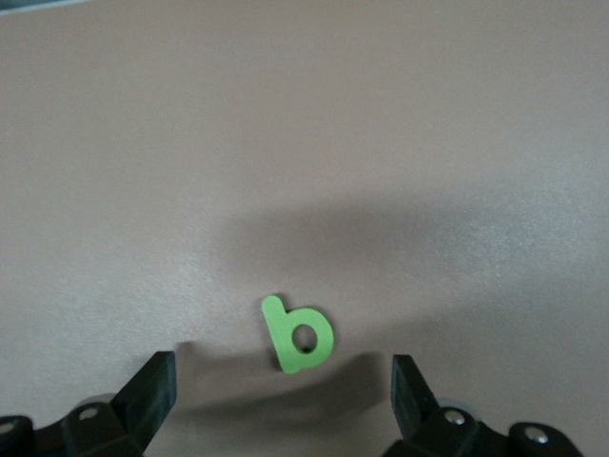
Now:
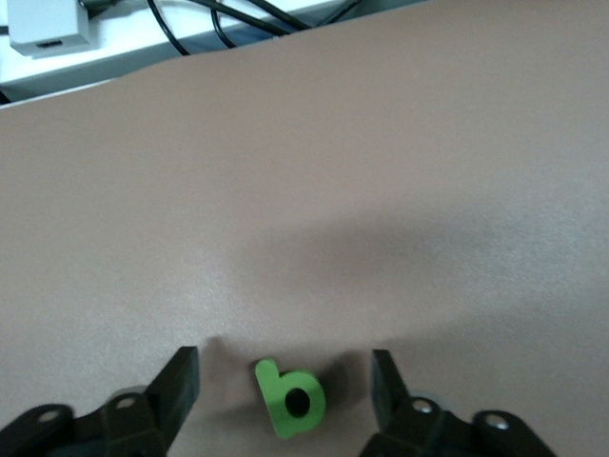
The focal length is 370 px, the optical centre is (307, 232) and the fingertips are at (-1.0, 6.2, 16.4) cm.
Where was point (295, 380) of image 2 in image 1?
[303, 316]
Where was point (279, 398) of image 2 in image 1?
[285, 334]
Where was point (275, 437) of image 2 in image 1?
[281, 374]
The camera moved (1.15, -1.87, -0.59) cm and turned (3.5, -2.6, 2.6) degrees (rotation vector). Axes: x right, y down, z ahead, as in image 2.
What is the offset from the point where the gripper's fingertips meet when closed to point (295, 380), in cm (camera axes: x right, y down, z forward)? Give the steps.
In image 1: (303, 316)
Lens distortion: small
With the camera's turn undone = (303, 316) rotated by (-3.5, 2.6, -2.6) degrees = (324, 340)
Shift in y = 340 - 380 = -40 px
Pixels from centre = 340 - 232 = 108 px
Depth = (focal length · move down - pixels from centre · move ahead) / shift = (370 · (-1.87) - 108 · (-0.59)) / (-40) = (-691.9 - (-63.72)) / (-40) = -628.18 / (-40) = 15.7 cm
Right of the camera = (x - centre x) · depth / focal length = (295 - 307) · 15.7 / 370 = -0.5 cm
Down from the camera = (y - centre y) · depth / focal length = (380 - 232) · 15.7 / 370 = 6.3 cm
From the fingertips = (right, down, depth) - fingertips = (-0.5, 6.3, 15.7) - (-1.0, 6.2, 16.4) = (0.5, 0.1, -0.7) cm
Would closing now pinch that exact spot? yes
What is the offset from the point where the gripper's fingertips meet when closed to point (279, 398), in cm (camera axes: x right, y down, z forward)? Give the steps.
In image 1: (285, 334)
Lens distortion: small
With the camera's turn undone = (285, 334) rotated by (-3.5, 2.6, -2.6) degrees = (307, 359)
Shift in y = 359 - 398 = -39 px
Pixels from centre = 359 - 232 = 127 px
Depth = (focal length · move down - pixels from centre · move ahead) / shift = (370 · (-1.87) - 127 · (-0.59)) / (-39) = (-691.9 - (-74.93)) / (-39) = -616.97 / (-39) = 15.8 cm
Right of the camera = (x - centre x) · depth / focal length = (279 - 307) · 15.8 / 370 = -1.2 cm
Down from the camera = (y - centre y) · depth / focal length = (398 - 232) · 15.8 / 370 = 7.1 cm
From the fingertips = (right, down, depth) - fingertips = (-1.2, 7.1, 15.8) - (-1.0, 6.2, 16.4) = (-0.2, 0.9, -0.6) cm
Would closing now pinch that exact spot? yes
